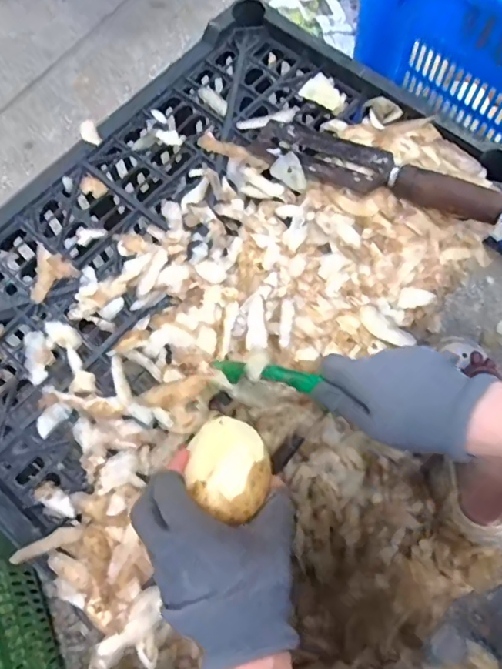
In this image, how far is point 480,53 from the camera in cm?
56.4

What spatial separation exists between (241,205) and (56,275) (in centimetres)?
18.8

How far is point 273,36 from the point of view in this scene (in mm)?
587

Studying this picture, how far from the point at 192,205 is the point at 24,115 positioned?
1.916 feet

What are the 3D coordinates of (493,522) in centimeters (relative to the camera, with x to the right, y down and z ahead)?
(28.5, 22.1, 61.5)

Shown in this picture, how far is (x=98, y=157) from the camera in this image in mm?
544

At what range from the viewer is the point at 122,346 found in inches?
18.39

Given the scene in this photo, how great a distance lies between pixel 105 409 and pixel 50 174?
25.8cm

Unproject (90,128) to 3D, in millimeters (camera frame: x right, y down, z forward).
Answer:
(-167, -214, 543)

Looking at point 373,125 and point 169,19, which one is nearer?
point 373,125

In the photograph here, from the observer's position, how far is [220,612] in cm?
29.4

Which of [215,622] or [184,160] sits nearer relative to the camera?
[215,622]

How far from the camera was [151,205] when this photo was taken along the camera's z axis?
52.7cm

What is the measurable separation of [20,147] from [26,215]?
0.46 metres

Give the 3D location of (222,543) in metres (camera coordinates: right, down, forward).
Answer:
(-0.017, 0.127, 0.316)

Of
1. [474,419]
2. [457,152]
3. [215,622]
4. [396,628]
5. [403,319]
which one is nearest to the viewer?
[215,622]

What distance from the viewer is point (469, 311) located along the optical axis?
2.522 ft

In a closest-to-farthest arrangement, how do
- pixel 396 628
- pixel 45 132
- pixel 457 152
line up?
pixel 457 152, pixel 396 628, pixel 45 132

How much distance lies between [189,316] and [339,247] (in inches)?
6.10

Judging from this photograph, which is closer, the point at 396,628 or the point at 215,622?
the point at 215,622

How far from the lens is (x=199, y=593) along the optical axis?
303 millimetres

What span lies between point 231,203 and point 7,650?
1.565 ft

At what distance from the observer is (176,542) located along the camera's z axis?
0.32 m
